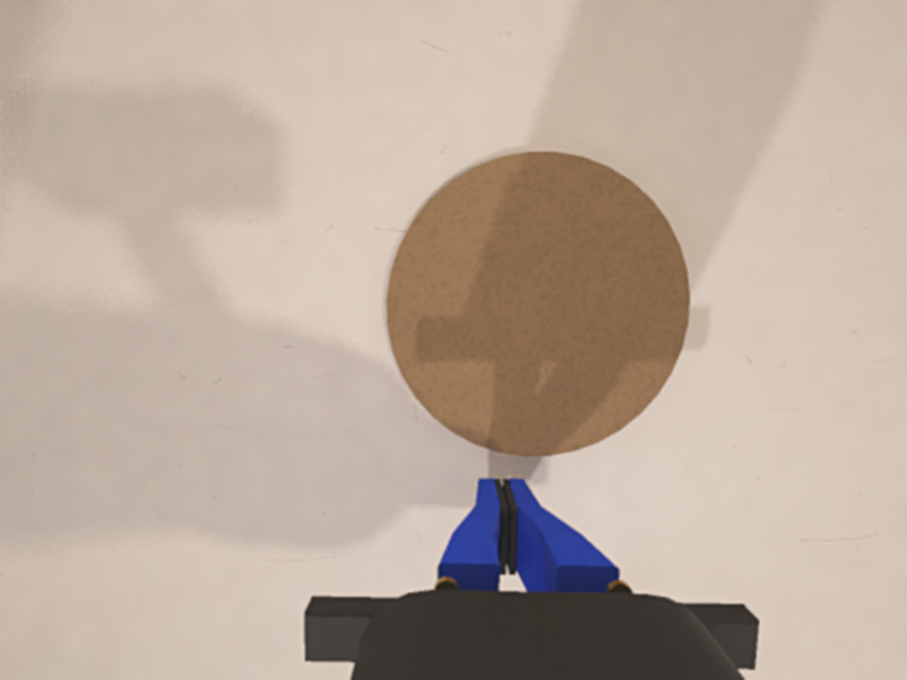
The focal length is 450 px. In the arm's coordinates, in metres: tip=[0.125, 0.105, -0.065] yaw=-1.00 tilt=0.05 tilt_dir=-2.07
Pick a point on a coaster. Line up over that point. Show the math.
Coaster: pixel (537, 303)
Where the gripper would land: (494, 484)
Error right in the image ≈ 0.012 m
Error up in the image ≈ 0.066 m
Image right, in the arm's axes = (cos(yaw), sin(yaw)) = (cos(-1.00), sin(-1.00)) = (0.540, -0.841)
Image up, in the arm's axes = (-sin(yaw), cos(yaw)) = (0.841, 0.540)
Move = error right × image right + error up × image up = 0.012 × (0.540, -0.841) + 0.066 × (0.841, 0.540) = (0.062, 0.026) m
Goal = tip + move = (0.125, 0.105) + (0.062, 0.026) = (0.187, 0.131) m
Distance to move = √(0.062² + 0.026²) = 0.067 m
Lined up to begin with (within 0.02 m)? 0.067 ≥ 0.02, so no
